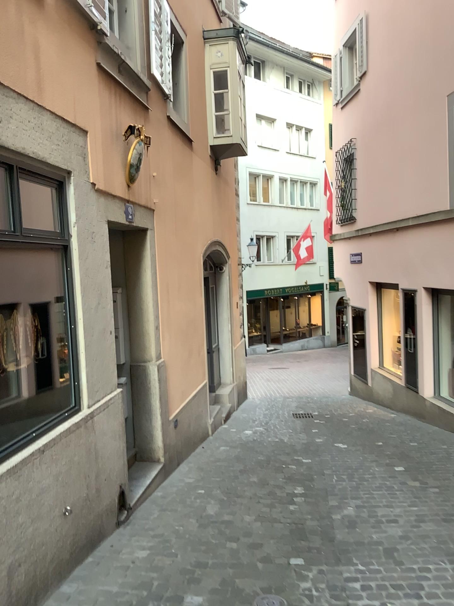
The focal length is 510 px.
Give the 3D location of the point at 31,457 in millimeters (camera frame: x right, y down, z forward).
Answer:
(-1079, 851, 2773)

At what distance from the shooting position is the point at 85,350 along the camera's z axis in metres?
3.65

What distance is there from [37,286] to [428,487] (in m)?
3.86

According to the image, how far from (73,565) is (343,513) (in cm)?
214

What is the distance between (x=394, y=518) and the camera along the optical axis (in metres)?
4.06

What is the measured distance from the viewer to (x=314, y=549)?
3.56 meters

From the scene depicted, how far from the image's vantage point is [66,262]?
11.6ft

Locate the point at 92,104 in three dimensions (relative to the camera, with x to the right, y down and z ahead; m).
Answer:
(-1.02, -1.48, 3.81)

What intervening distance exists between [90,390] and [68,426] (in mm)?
495

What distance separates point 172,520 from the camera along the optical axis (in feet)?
13.5

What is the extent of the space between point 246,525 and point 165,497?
99cm

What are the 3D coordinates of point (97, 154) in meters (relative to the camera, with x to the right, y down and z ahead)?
(-1.00, -1.13, 3.88)

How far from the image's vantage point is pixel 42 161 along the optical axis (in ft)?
10.2

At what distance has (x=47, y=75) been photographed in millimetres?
3174

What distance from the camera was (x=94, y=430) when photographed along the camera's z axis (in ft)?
11.9

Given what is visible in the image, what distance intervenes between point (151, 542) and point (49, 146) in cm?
285

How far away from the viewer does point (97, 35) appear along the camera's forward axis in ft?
12.8
